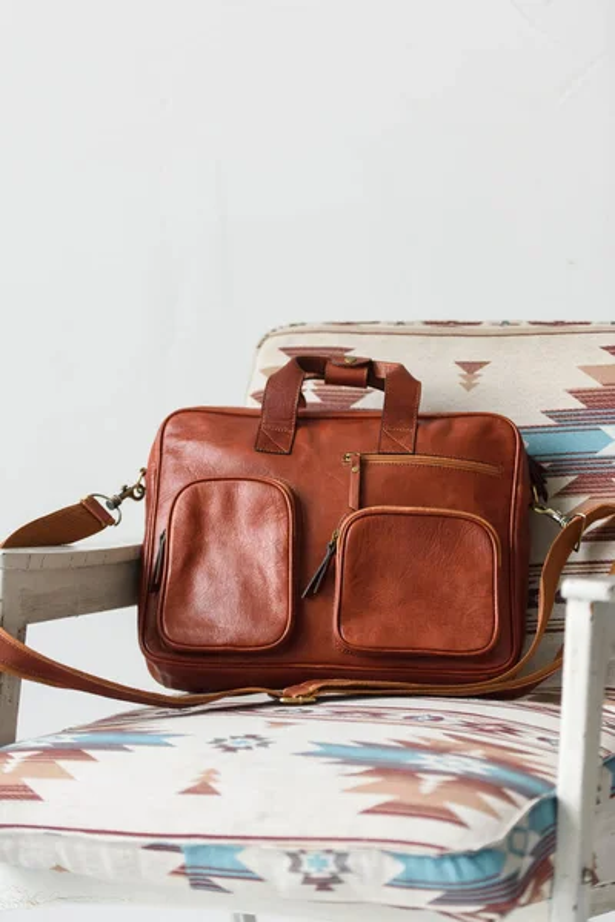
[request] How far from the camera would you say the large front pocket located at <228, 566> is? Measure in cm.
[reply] 197.8 cm.
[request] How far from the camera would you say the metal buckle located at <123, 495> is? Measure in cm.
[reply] 203.5 cm.
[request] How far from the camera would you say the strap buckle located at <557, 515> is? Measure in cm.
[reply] 198.9 cm.
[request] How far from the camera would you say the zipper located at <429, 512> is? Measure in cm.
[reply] 193.4 cm.
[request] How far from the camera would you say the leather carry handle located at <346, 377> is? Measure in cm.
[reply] 201.1 cm.
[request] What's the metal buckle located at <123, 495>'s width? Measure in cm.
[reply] 2.1 cm.
